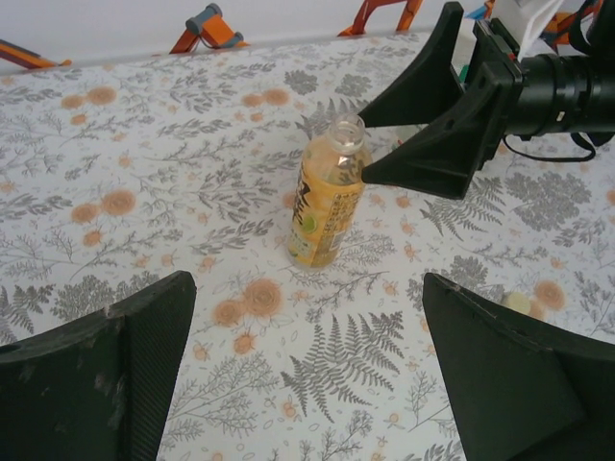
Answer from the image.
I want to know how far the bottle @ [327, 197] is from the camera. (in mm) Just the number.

326

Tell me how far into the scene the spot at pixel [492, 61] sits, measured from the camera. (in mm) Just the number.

235

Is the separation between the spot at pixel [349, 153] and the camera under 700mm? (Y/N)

Y

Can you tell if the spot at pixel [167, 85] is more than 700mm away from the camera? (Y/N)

N

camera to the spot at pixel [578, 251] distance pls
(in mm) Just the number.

523

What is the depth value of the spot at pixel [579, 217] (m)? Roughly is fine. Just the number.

0.55

